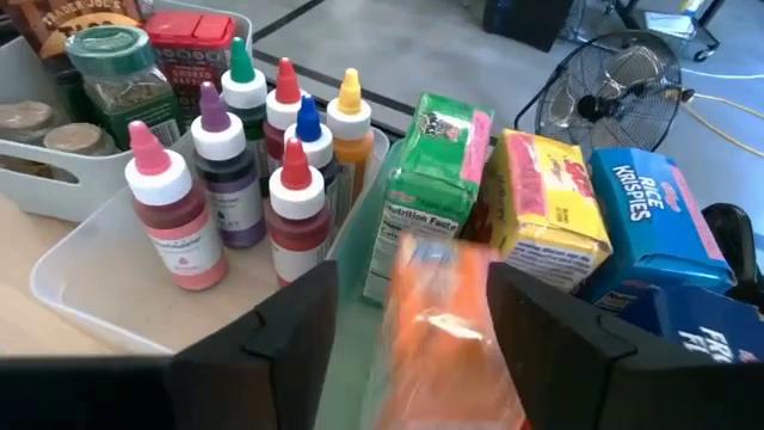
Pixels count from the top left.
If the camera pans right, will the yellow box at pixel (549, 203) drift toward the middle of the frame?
yes
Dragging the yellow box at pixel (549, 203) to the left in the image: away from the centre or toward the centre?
toward the centre
